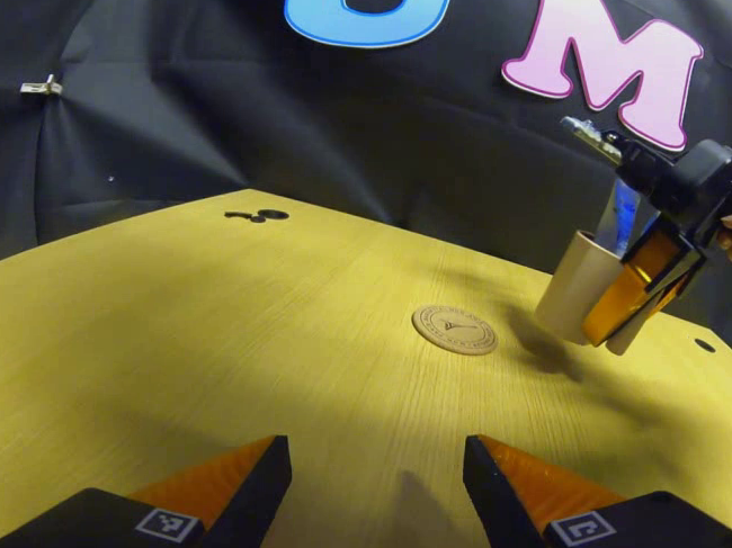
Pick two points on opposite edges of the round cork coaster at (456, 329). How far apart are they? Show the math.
Physical size ≈ 9.2 cm
Edge pixels: (412, 315), (497, 344)
Size in the image = √((497 − 412)² + (344 − 315)²) = 90 px
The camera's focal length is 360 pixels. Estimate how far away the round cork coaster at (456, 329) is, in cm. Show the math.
Depth = focal length × physical size / size in the image = 360 × 9.2 / 90 = 36.8 cm
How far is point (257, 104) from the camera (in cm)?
54.9
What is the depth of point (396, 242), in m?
0.585
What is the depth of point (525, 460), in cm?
12.0
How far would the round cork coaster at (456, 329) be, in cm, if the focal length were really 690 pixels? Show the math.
Depth = focal length × physical size / size in the image = 690 × 9.2 / 90 = 70.5 cm
